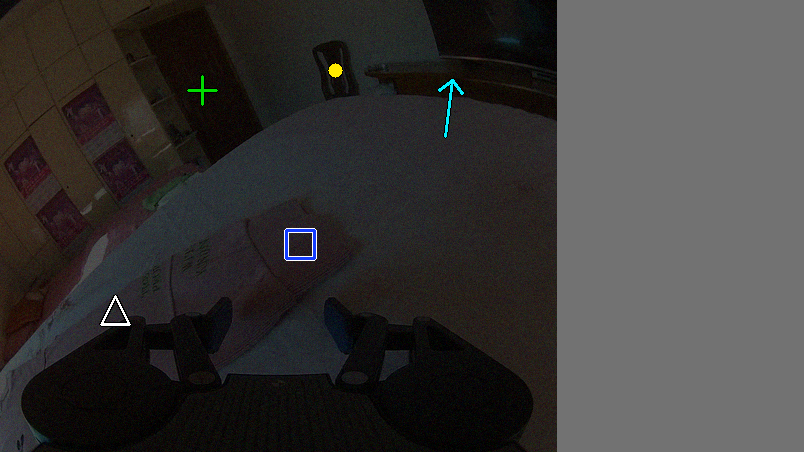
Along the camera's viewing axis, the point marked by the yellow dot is 180.2 centimetres out.
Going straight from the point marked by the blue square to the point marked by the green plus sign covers 305.0 centimetres.
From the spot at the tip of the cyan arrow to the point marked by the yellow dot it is 117.3 centimetres.
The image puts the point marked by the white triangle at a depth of 25.3 centimetres.
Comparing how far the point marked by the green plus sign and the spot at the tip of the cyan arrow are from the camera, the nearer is the spot at the tip of the cyan arrow.
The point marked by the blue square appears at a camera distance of 20.9 centimetres.
